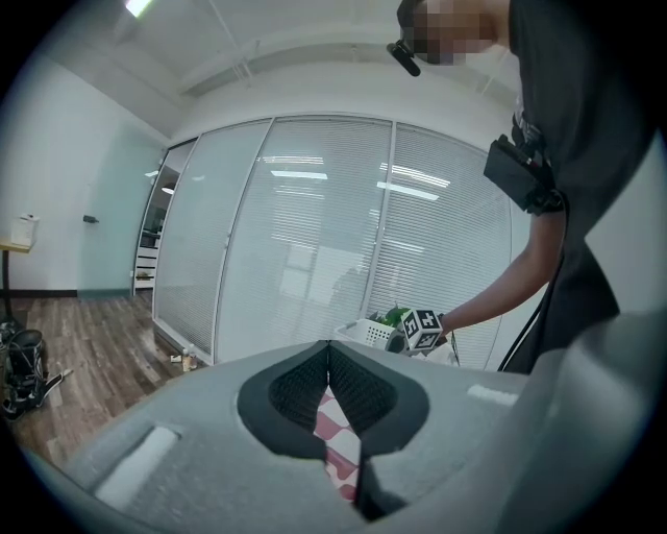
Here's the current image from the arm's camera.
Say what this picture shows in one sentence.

A fisheye view over a grey gripper with black jaws shows a person in dark clothes reaching toward a white basket in a room with a glass partition.

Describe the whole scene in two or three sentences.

A gripper with dark textured jaws fills the bottom of the view, with a pink and white patterned surface visible between them. On the right, a person in dark clothing with head-worn gear holds something with a black and white marker cube beside a white basket. Behind are a glass partition with blinds, pale walls and a wood-look floor.

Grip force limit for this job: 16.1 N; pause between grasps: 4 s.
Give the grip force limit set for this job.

16.1 N

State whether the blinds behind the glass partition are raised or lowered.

The blinds are lowered.

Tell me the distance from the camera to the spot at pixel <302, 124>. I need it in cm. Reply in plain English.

The depth is 112.7 centimetres.

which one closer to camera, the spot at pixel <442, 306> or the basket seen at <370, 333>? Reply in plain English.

The basket seen at <370, 333> is in front.

